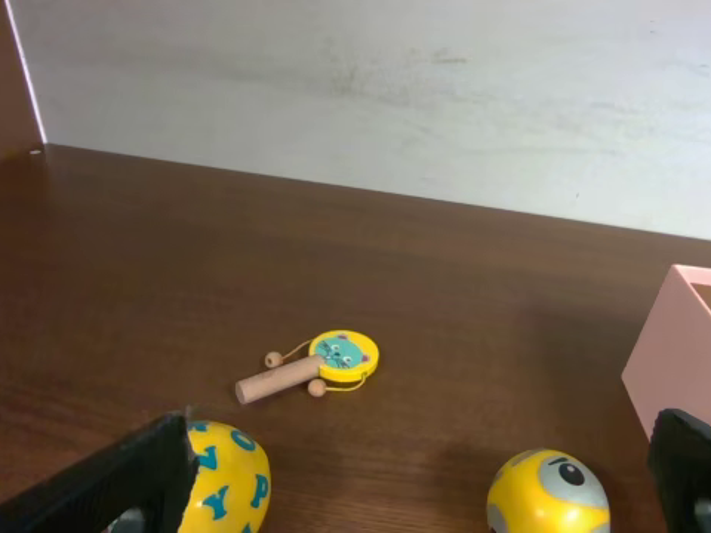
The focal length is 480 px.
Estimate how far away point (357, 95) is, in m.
0.57
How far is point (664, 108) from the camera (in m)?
0.55
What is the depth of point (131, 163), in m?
0.61
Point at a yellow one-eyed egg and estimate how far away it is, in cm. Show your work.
Pixel: (545, 495)
Edges: (489, 491), (603, 491)
Apparent size = 603 - 489 = 114 px
Actual size: about 5.3 cm
Distance from the camera = focal length * actual size / apparent size = 480 * 5.3 / 114 = 22.3 cm
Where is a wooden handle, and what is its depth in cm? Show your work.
Pixel: (292, 375)
Edges: (236, 394), (322, 363)
Apparent size = sqrt((322 - 236)^2 + (394 - 363)^2) = 91 px
Actual size: about 5.8 cm
Distance from the camera = focal length * actual size / apparent size = 480 * 5.8 / 91 = 30.6 cm
